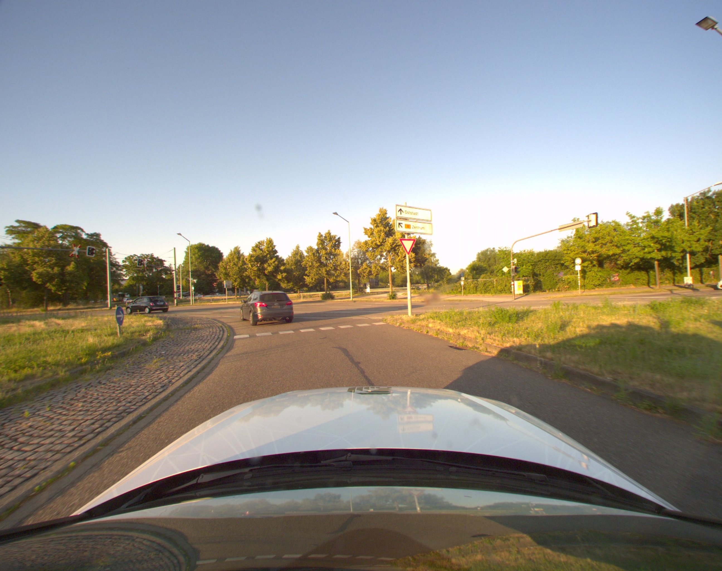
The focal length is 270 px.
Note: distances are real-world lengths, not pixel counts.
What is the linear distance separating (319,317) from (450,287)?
28710 mm

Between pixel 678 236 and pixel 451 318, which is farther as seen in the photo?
pixel 678 236

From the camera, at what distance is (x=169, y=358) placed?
603 centimetres

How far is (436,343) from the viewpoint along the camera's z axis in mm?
7154

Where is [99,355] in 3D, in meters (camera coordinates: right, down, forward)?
(-5.84, 1.54, 5.91)

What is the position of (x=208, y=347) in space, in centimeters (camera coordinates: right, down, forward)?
(-416, 166, 712)

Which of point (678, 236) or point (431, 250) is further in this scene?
point (431, 250)

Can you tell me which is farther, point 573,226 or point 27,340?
point 573,226

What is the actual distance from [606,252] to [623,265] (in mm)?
7435

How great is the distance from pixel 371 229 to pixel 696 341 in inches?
1039

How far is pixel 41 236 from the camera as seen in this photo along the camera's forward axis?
36.6 meters

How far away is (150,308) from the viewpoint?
2236cm

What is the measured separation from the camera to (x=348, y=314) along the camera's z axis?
15840 millimetres

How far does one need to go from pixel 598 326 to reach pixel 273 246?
39453 millimetres

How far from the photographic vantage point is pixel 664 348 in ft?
15.6

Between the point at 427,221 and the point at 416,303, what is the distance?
13.3 m

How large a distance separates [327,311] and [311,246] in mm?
17478

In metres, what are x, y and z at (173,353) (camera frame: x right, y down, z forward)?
(-4.66, 1.65, 6.52)

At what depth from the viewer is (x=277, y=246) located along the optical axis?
4077 cm

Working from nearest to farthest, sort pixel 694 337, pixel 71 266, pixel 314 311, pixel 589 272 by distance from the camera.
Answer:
pixel 694 337 < pixel 314 311 < pixel 589 272 < pixel 71 266

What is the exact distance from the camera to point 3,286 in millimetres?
19583

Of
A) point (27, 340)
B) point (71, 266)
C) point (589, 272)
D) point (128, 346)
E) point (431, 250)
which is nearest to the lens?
point (128, 346)

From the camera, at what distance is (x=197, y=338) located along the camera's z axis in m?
8.42
